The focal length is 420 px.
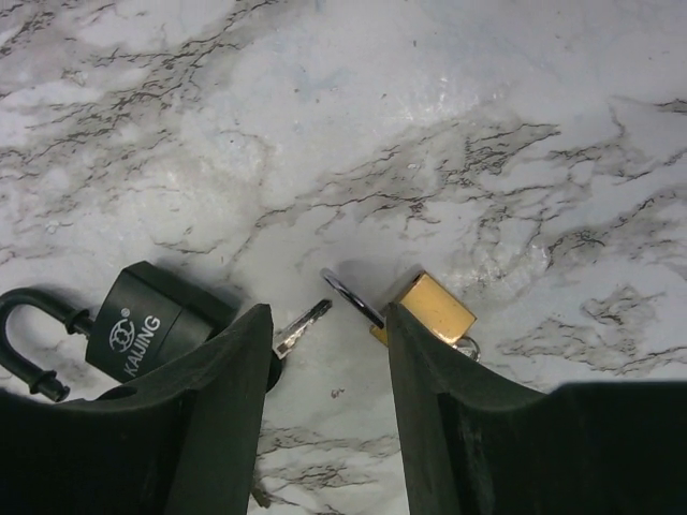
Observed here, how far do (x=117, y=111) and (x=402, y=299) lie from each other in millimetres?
150

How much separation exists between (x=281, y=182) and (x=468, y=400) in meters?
0.142

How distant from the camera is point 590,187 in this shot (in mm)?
180

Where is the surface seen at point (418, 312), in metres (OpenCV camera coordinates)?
(0.031, 0.023, 0.183)

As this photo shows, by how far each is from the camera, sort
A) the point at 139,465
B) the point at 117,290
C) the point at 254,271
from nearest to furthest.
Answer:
the point at 139,465 < the point at 117,290 < the point at 254,271

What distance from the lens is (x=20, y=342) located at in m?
0.208

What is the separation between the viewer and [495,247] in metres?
0.188

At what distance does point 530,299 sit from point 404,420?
0.109m

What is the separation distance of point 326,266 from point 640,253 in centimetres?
14.0

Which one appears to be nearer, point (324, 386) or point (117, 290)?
point (117, 290)

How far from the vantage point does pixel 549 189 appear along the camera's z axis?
0.182 metres

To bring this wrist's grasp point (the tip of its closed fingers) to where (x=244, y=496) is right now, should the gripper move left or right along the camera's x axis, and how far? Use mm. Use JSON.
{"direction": "left", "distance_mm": 20}

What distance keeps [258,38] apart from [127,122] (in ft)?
0.226

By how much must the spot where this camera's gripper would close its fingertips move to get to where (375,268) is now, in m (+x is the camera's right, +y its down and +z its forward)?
(0.019, -0.016, 0.044)

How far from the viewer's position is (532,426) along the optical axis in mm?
41

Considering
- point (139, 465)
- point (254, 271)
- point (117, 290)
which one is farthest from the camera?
point (254, 271)

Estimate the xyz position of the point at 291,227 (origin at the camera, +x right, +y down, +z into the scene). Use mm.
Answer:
(-25, -14, 191)

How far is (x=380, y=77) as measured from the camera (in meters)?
0.176

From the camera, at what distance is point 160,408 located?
0.207 feet

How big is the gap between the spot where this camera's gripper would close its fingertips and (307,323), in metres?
0.052

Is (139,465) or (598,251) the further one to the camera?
(598,251)

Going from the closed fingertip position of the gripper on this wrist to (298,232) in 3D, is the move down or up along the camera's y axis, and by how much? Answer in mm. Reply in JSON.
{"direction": "up", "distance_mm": 32}

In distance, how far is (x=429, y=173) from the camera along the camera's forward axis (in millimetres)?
183

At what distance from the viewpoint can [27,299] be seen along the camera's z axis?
194mm

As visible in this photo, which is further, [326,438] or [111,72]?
[326,438]

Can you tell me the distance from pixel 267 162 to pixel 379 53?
6.6cm

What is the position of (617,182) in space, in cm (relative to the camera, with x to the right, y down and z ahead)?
(11.7, -3.3, 17.9)
